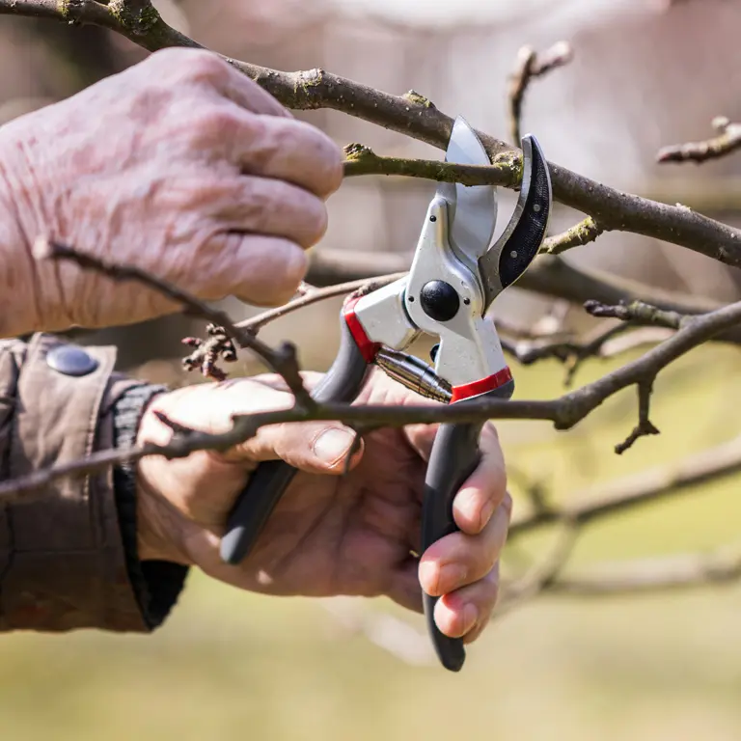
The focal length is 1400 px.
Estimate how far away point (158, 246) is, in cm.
41.5
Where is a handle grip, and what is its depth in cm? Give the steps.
Position in the image: (439, 508)
Opposite edges: (445, 668), (459, 401)
Span in pixels = sqrt((459 - 445)^2 + (668 - 401)^2) = 267 px
Real span ≈ 9.8 cm
Distance = focal length * real span / span in pixels = 1400 * 9.8 / 267 = 51.4 cm
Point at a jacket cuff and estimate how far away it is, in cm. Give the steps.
Position in the image: (142, 574)
Opposite edges: (124, 391), (157, 626)
Span in pixels = sqrt((157 - 124)^2 + (626 - 391)^2) = 237 px
Real span ≈ 10.5 cm
Distance = focal length * real span / span in pixels = 1400 * 10.5 / 237 = 62.0 cm
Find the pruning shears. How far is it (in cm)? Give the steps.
Position in the image: (441, 315)
Opposite edges: (236, 562), (526, 137)
Span in pixels = sqrt((526 - 236)^2 + (562 - 137)^2) = 515 px
Real span ≈ 17.9 cm
Distance = focal length * real span / span in pixels = 1400 * 17.9 / 515 = 48.7 cm
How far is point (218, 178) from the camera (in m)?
0.415
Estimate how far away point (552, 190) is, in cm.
45.1
